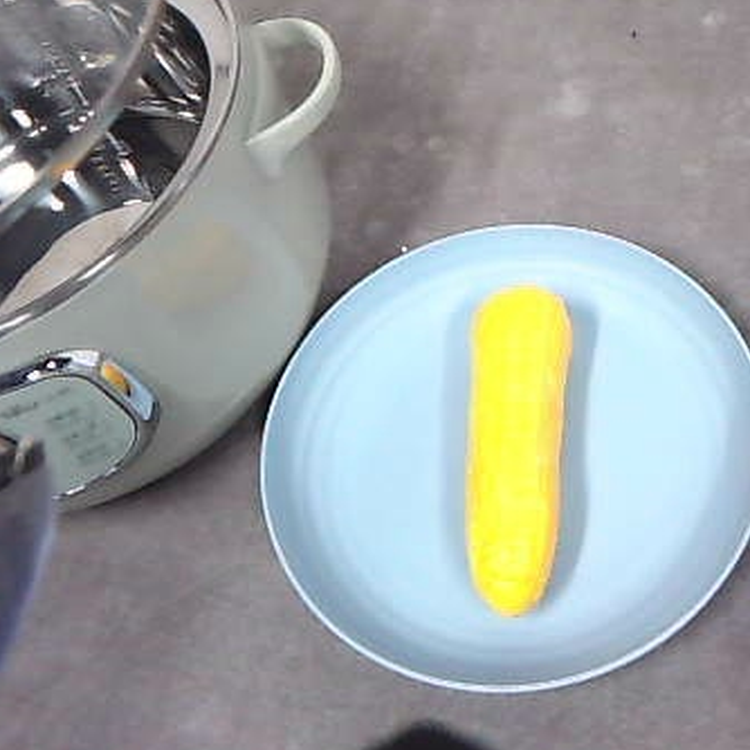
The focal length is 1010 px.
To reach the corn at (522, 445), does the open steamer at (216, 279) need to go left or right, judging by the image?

Right

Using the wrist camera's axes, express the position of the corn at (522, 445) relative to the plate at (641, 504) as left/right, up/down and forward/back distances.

Left: 46 millimeters, then up: 24 millimeters, then back: 9 millimeters

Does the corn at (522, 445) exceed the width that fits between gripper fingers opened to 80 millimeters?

No

